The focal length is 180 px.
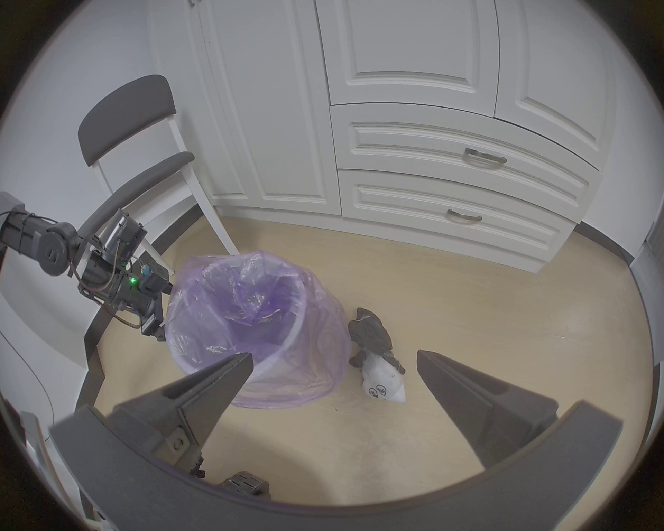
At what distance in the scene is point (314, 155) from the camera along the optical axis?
1.643 feet

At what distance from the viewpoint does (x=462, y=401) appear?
0.160 ft

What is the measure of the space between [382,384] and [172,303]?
1.270 feet

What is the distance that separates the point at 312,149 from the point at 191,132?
2.012 ft

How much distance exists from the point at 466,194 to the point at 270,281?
1.771ft

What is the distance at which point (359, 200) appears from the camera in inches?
22.43

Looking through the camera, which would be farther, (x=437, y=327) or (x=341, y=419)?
(x=437, y=327)

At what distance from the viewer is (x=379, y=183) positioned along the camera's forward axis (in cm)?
49.5

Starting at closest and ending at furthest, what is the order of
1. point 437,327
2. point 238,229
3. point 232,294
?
1. point 232,294
2. point 437,327
3. point 238,229

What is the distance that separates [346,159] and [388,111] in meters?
0.18

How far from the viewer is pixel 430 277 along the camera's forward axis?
0.52m

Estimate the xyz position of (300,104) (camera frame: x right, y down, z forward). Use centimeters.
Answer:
(-8.4, -44.6, 38.7)

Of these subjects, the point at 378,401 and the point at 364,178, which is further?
the point at 364,178

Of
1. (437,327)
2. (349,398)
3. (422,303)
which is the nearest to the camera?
(349,398)

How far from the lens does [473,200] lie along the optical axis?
40.6 cm

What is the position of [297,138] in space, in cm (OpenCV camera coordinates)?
(-10.0, -38.9, 47.1)

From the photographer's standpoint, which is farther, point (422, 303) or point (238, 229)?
point (238, 229)

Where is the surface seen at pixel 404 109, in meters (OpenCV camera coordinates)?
(0.171, -0.366, 0.317)

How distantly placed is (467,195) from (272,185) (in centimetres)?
66.7

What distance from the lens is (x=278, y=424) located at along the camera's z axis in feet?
1.02

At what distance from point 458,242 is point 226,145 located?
93.6 centimetres

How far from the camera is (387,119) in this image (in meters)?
0.35

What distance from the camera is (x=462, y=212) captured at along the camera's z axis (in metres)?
0.45
